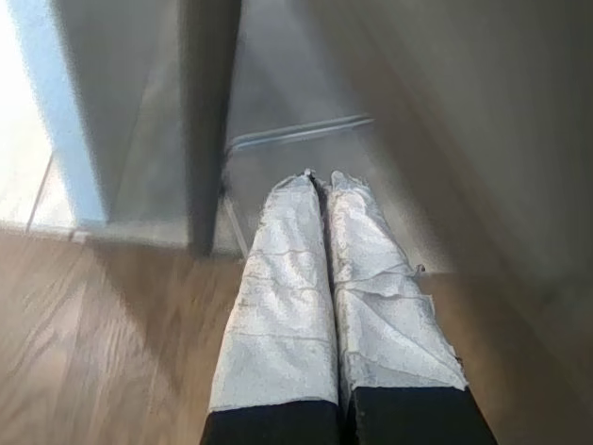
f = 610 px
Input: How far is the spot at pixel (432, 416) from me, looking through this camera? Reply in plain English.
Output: It's 82 millimeters away.
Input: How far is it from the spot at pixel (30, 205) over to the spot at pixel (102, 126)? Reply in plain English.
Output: Approximately 188 millimeters.
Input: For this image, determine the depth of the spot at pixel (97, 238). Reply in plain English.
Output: It's roughly 786 millimeters from the lens.
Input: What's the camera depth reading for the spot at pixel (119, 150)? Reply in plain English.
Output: The camera is 797 millimeters from the spot at pixel (119, 150).
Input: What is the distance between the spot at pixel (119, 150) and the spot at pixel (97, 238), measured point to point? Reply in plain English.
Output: Somewhere around 119 millimeters.
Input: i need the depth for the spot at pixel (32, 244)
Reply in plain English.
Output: About 767 millimeters from the camera.
